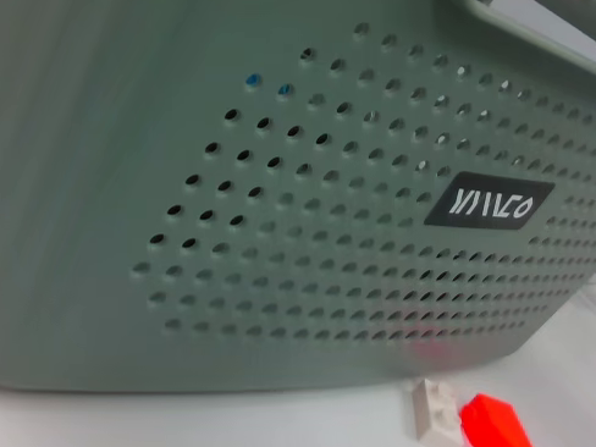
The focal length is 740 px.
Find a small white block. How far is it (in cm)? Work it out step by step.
Position in the image: (437, 423)
Endpoints: (416, 421), (457, 415)
Size in pixels = sqrt((457 - 416)^2 + (421 - 415)^2) = 41 px
Physical size ≈ 1.8 cm
Depth = focal length * physical size / size in pixels = 740 * 1.8 / 41 = 32.5 cm
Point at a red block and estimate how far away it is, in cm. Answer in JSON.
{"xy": [492, 426], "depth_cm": 31.8}
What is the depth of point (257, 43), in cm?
16.6
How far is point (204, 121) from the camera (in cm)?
17.5
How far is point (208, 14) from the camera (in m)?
0.157
